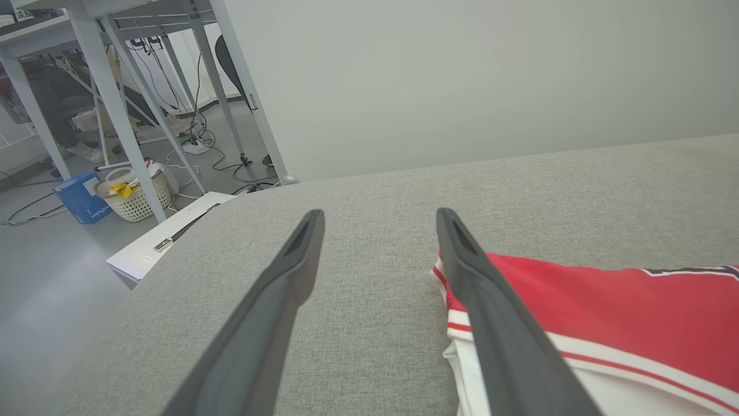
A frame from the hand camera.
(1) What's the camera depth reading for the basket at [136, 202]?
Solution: 1.026 metres
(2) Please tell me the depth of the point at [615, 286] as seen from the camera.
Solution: 0.173 metres
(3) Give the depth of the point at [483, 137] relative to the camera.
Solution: 0.568 metres
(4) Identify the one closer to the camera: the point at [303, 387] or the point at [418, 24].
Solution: the point at [303, 387]
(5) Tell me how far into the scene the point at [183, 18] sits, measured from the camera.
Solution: 1.164 metres
